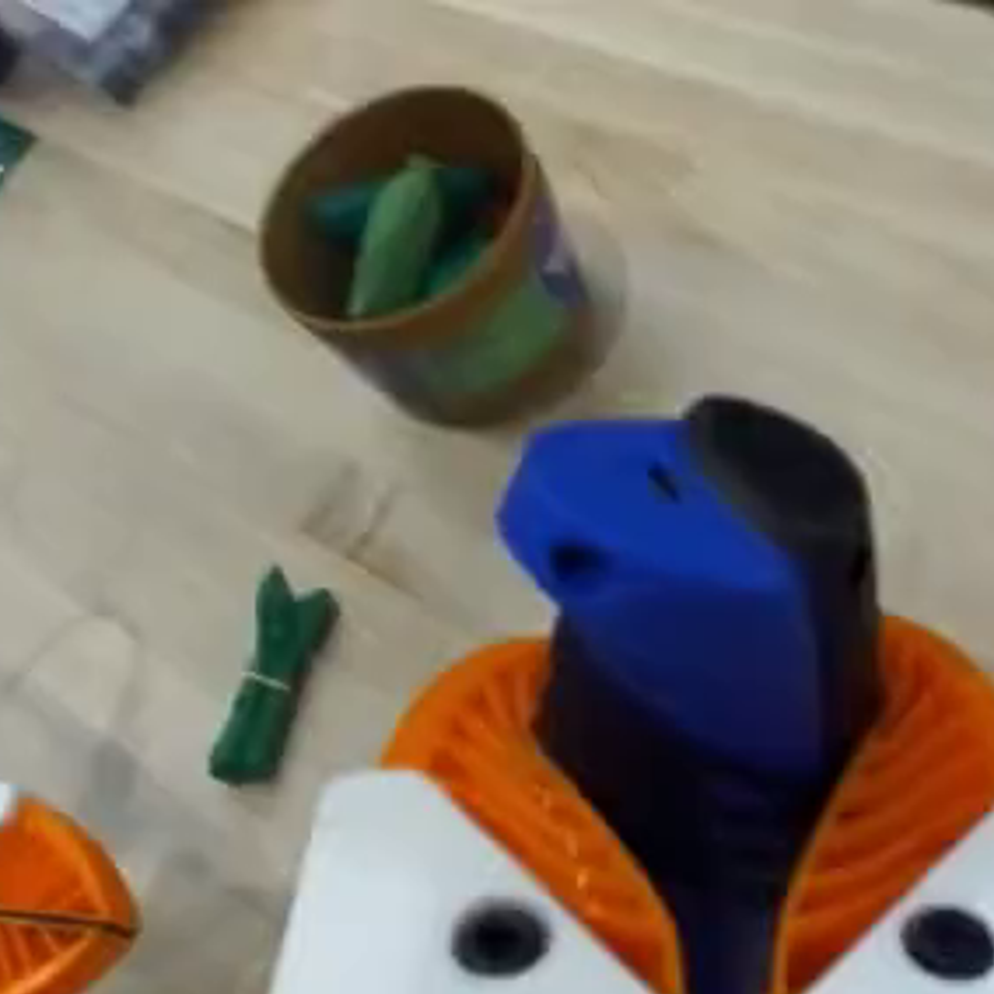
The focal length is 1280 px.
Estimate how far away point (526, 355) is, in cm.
61.2
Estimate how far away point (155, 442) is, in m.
0.72
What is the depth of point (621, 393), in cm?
63.4
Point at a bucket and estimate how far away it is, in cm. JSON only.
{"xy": [477, 351], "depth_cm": 59.4}
